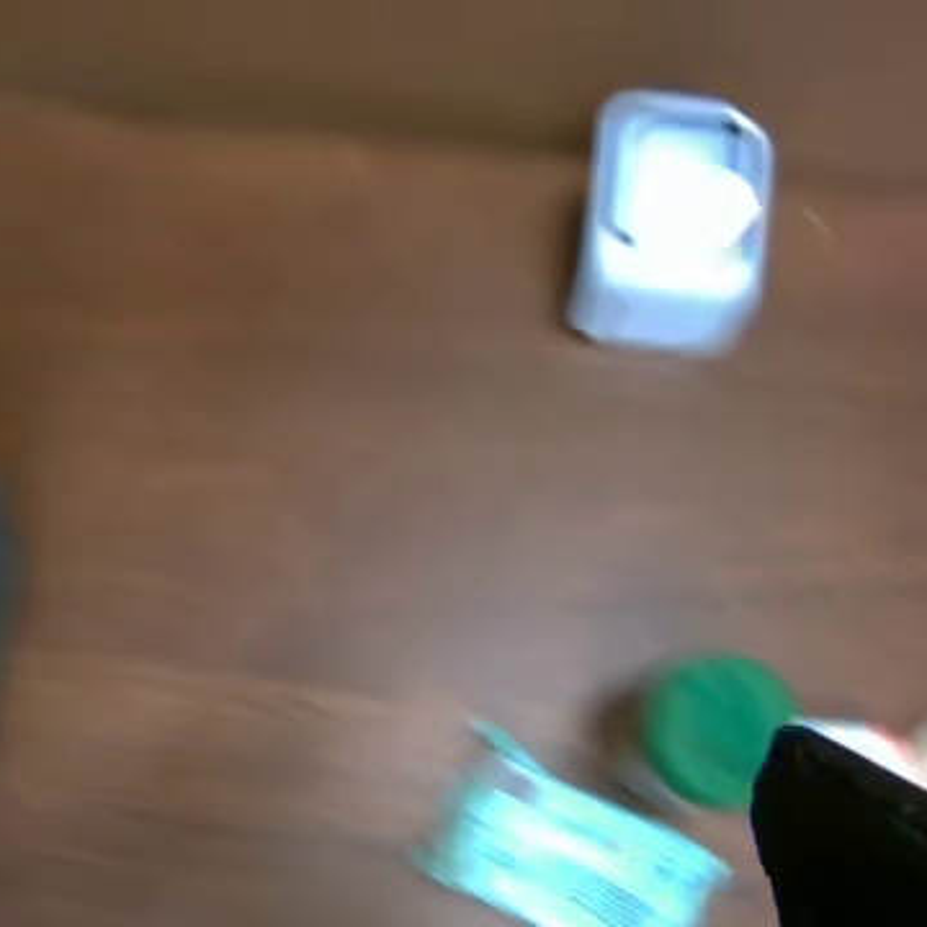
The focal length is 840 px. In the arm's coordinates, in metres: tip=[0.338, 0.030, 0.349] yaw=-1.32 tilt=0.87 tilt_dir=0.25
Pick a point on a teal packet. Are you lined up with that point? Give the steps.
Teal packet: pixel (572, 851)
Where the gripper would land if lowered vertically: (345, 817)
Gap right in the image ~ 0.114 m
Gap up in the image ~ -0.015 m
Image right, in the arm's axes = (cos(yaw), sin(yaw)) = (cos(-1.32), sin(-1.32)) = (0.248, -0.969)
Image up, in the arm's axes = (-sin(yaw), cos(yaw)) = (0.969, 0.248)
Move = gap right * image right + gap up * image up = 0.114 * (0.248, -0.969) + (-0.015) * (0.969, 0.248) = (0.014, -0.114) m
Target = tip + move = (0.338, 0.030) + (0.014, -0.114) = (0.352, -0.084) m
Distance to move = sqrt(0.014**2 + (-0.114)**2) = 0.115 m
Lined up (within 0.02 m)? 0.115 >= 0.02, so no
